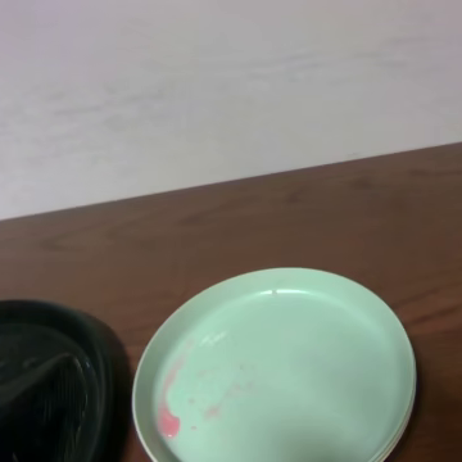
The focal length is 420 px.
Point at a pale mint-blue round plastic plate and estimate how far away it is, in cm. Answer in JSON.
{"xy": [276, 371], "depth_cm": 29.9}
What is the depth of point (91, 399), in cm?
30.3
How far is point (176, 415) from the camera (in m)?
0.280
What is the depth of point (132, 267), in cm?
46.6
